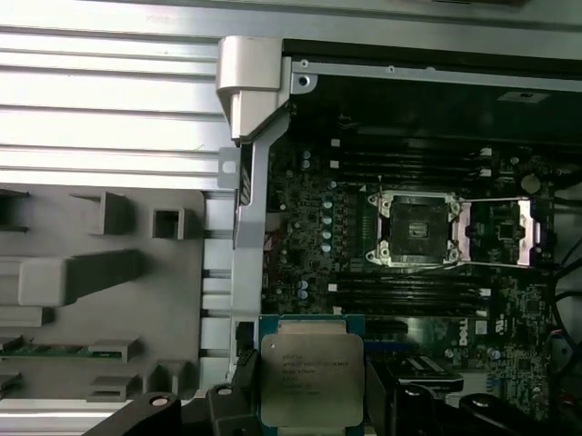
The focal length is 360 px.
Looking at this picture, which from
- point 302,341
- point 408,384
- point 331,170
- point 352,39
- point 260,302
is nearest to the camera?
point 408,384

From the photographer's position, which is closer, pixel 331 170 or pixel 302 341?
pixel 302 341

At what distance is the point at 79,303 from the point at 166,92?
228 millimetres

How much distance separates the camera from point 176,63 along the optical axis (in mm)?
366

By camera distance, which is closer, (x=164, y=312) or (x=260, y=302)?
(x=260, y=302)

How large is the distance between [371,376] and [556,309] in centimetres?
31.7

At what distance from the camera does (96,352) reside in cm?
33.0

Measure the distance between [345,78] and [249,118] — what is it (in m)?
0.060

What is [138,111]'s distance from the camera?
363 mm

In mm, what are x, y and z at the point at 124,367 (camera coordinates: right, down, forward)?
(-162, 141, 349)

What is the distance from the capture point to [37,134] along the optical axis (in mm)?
357

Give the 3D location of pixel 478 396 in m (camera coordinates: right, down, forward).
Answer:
(0.058, 0.053, 0.110)

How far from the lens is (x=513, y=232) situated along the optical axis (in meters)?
0.362

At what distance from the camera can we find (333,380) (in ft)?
0.485

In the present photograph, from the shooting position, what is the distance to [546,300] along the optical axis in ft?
1.185

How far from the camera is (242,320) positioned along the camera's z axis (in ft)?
0.640

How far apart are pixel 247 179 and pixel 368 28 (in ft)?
0.867

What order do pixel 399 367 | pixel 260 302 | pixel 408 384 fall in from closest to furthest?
pixel 408 384
pixel 260 302
pixel 399 367

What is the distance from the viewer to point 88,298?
35.0 centimetres

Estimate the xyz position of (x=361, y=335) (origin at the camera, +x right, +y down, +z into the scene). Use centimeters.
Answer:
(3.1, 4.9, 15.7)

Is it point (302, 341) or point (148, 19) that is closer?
point (302, 341)

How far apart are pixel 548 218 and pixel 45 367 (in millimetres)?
523

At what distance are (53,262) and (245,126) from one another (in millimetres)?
141
